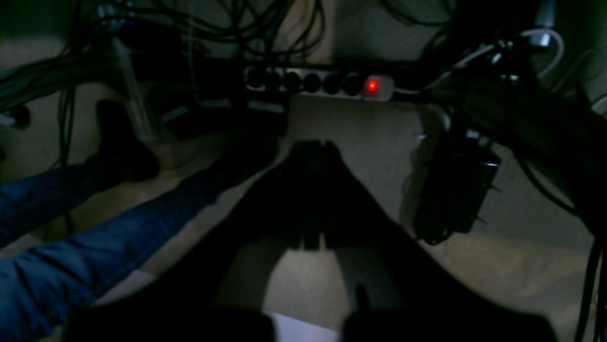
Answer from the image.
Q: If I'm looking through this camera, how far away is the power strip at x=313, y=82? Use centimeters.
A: 50.9 cm.
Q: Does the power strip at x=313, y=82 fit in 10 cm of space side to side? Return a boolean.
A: True
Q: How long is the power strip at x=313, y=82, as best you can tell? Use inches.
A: 11.7 in.
